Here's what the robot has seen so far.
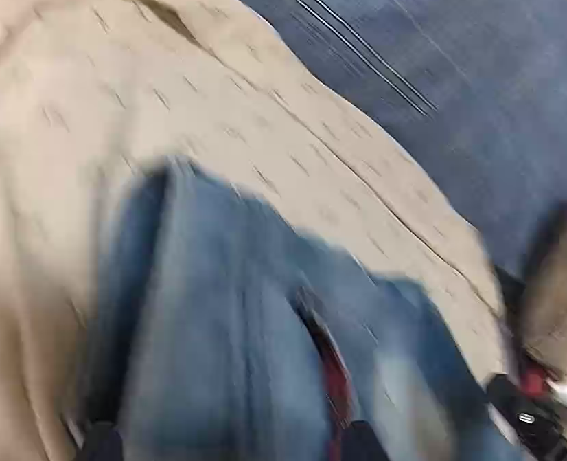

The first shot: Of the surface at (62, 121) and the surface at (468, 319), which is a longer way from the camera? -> The surface at (468, 319)
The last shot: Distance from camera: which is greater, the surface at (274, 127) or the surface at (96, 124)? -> The surface at (274, 127)
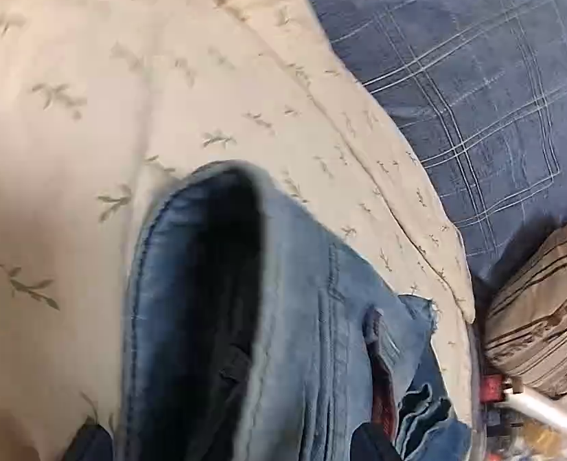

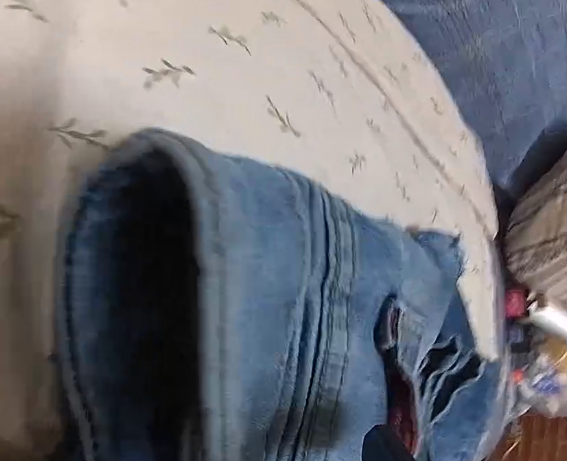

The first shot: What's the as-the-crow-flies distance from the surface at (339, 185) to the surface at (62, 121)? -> 27.5 cm
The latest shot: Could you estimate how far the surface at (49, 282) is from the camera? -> 10.8 cm
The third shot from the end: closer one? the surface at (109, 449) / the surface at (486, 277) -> The surface at (109, 449)
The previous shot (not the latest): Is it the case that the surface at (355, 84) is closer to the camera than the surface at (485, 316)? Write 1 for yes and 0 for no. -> 1
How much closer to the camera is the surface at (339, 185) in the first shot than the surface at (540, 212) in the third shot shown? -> 18.6 cm
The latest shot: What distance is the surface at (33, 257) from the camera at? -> 10.5 cm
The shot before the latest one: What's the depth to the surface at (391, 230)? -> 41.3 cm
